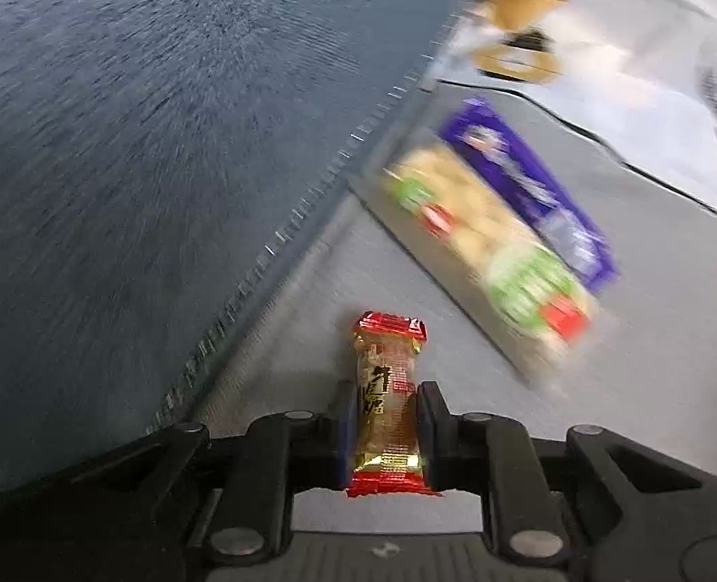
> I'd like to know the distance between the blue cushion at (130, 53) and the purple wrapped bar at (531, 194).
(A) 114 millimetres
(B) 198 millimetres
B
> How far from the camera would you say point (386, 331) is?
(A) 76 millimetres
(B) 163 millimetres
B
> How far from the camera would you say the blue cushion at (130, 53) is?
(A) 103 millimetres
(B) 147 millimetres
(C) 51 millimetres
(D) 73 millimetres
D
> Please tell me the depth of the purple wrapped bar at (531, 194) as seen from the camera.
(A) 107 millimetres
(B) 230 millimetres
B
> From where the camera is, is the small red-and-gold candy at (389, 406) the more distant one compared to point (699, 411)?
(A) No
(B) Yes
A
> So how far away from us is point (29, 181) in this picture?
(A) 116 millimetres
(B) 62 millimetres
B
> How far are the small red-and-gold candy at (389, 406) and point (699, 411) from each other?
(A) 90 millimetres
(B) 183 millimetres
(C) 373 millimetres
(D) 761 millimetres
B
